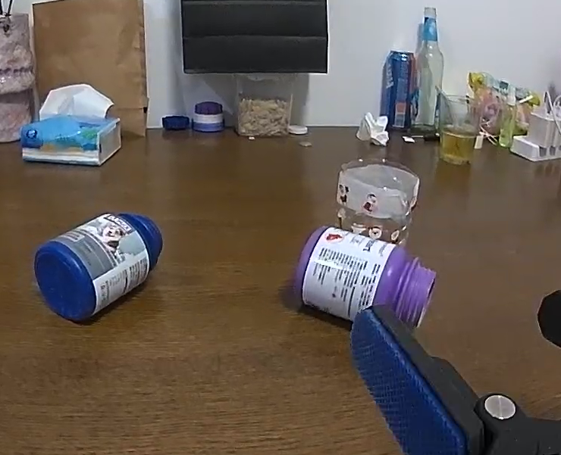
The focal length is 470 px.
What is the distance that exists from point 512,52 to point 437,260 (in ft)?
2.749

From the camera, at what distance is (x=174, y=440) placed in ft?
0.788

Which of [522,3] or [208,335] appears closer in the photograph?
[208,335]

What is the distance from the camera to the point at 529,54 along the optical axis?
1.033 meters

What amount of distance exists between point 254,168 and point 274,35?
246 mm

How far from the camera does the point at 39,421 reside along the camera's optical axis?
0.230m

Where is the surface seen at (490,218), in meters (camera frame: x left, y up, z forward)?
(-0.281, 0.004, 0.573)

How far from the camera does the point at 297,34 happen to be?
754mm

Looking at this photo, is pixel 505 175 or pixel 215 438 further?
pixel 505 175

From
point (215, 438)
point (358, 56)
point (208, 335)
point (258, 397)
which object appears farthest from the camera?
point (358, 56)

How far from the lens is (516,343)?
339 millimetres

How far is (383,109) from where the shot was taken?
0.981m

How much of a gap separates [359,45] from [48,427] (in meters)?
0.907

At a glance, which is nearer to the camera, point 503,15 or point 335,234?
point 335,234

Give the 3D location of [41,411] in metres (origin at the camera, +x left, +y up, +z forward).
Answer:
(0.134, -0.115, 0.237)

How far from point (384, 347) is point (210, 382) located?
20.8 centimetres

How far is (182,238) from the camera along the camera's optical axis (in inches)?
18.26

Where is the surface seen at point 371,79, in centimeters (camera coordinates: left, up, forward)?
(-20.7, 30.8, 96.4)

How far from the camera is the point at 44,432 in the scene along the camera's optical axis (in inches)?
8.81

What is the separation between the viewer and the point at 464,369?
313 mm

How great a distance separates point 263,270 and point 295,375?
13.6 cm

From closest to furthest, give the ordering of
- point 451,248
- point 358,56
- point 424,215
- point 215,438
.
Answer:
point 215,438 → point 451,248 → point 424,215 → point 358,56

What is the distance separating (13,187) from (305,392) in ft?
1.570
